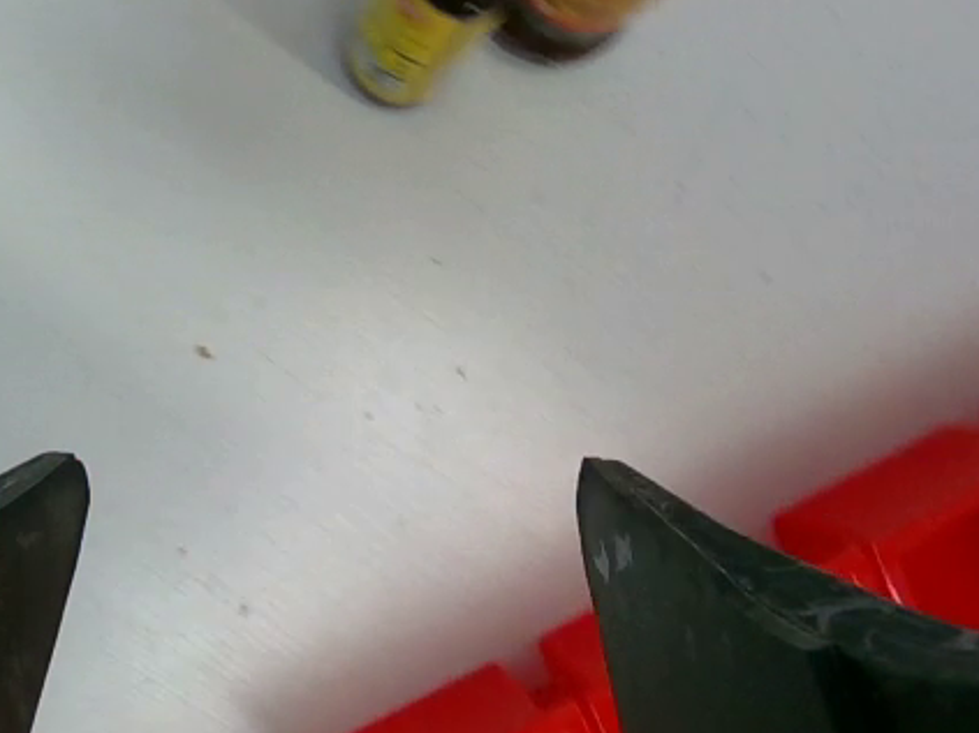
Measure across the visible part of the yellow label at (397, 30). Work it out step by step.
Physical size ≈ 3.3 cm
Endpoints: (367, 10), (448, 64)
Apparent size = sqrt((448 - 367)^2 + (64 - 10)^2) = 97 px
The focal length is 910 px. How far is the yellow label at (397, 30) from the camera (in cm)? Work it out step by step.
Distance = focal length * physical size / apparent size = 910 * 3.3 / 97 = 31.0 cm
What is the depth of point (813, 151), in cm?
40.9
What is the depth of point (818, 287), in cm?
41.1
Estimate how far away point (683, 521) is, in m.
0.111
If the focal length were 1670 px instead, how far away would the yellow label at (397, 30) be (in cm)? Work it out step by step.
Distance = focal length * physical size / apparent size = 1670 * 3.3 / 97 = 56.8 cm
